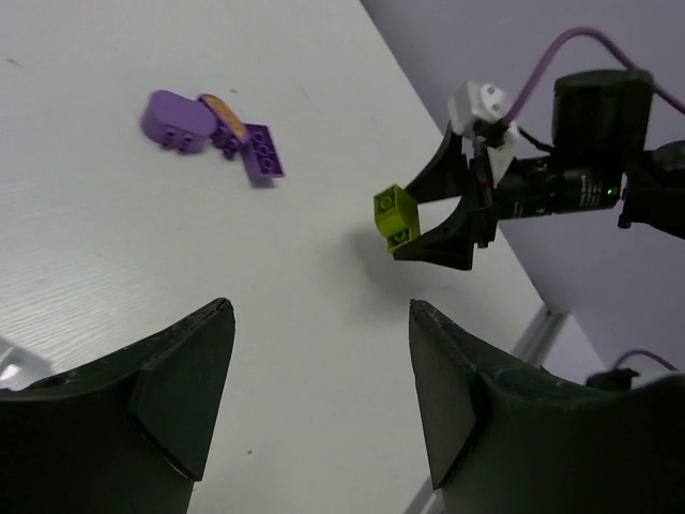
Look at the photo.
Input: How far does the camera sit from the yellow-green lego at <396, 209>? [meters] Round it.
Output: 0.44 meters
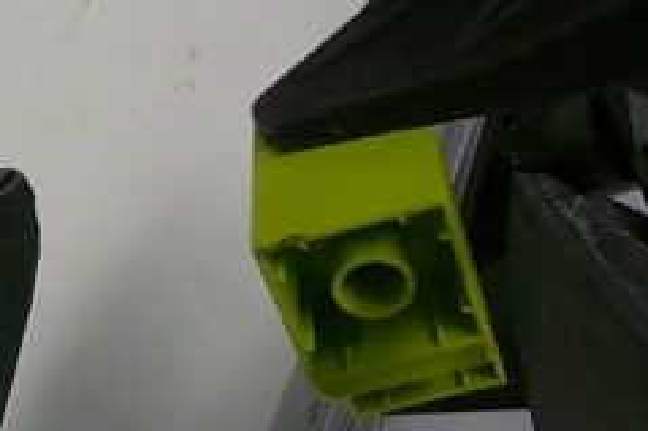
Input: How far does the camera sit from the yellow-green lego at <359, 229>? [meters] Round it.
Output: 0.17 meters
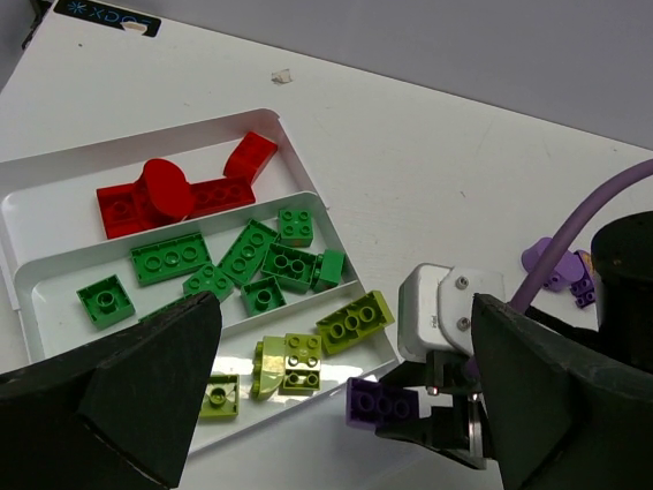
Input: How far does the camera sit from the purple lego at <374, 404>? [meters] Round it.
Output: 0.33 meters
